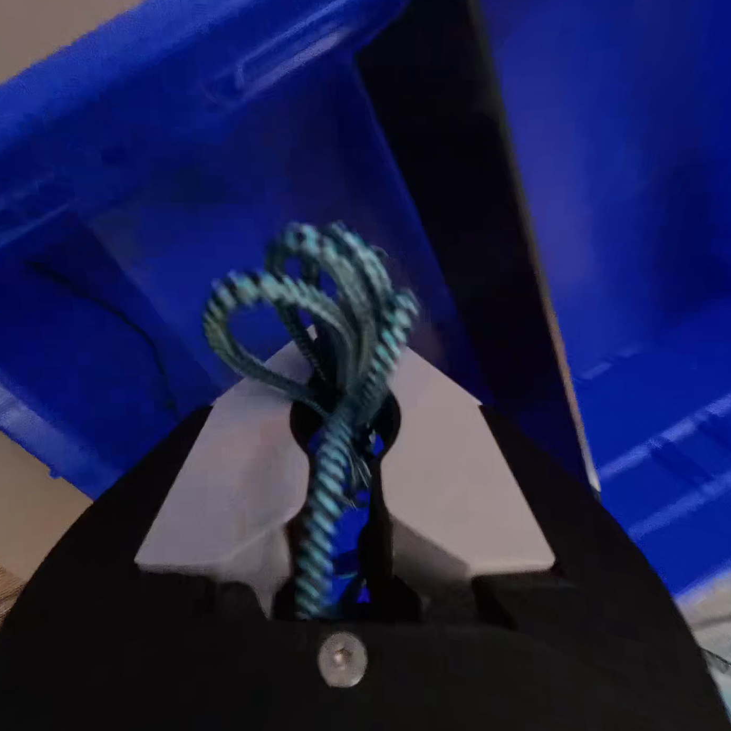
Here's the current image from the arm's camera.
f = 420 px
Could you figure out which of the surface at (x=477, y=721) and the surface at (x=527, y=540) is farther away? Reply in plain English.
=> Checking the surface at (x=477, y=721) against the surface at (x=527, y=540), the farther from the camera turns out to be the surface at (x=527, y=540).
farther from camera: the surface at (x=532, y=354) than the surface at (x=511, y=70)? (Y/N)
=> N
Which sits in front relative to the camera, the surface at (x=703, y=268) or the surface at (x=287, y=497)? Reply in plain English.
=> Depth-wise, of the surface at (x=703, y=268) and the surface at (x=287, y=497), the nearer is the surface at (x=287, y=497).
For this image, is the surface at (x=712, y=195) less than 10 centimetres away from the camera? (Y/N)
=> N
